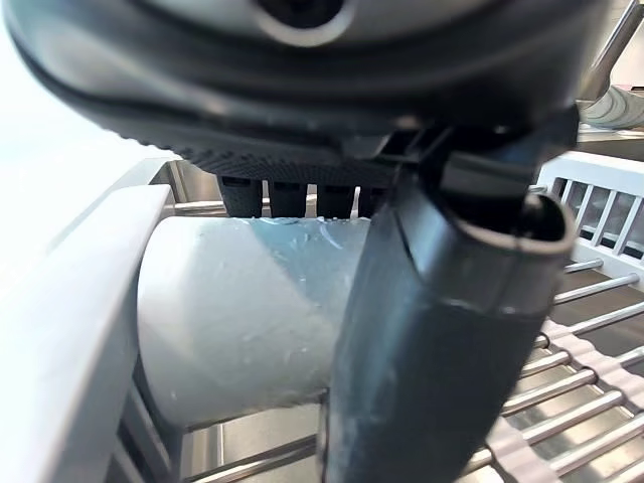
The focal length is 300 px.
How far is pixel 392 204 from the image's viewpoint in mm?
62

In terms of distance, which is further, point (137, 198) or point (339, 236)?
point (137, 198)

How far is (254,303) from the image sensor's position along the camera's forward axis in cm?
8.0

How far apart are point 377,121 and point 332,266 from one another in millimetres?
39

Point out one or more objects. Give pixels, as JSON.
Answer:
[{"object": "grey cup", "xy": [242, 313]}]

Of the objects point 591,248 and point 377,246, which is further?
point 591,248

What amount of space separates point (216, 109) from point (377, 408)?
0.07 meters

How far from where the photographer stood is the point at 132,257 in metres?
0.09

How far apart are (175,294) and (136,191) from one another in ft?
0.23

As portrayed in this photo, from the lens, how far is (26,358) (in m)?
0.06

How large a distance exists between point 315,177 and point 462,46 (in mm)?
46

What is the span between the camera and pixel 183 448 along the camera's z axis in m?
0.10

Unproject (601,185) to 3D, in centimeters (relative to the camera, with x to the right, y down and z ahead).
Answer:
(23.5, -5.9, 27.0)

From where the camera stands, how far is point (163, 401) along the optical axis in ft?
0.27

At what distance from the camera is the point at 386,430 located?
0.07m

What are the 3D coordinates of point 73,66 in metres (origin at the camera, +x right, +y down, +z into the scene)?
(-0.042, -0.030, 0.049)

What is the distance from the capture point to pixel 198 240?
8.5 cm

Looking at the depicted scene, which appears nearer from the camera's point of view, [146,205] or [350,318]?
[350,318]
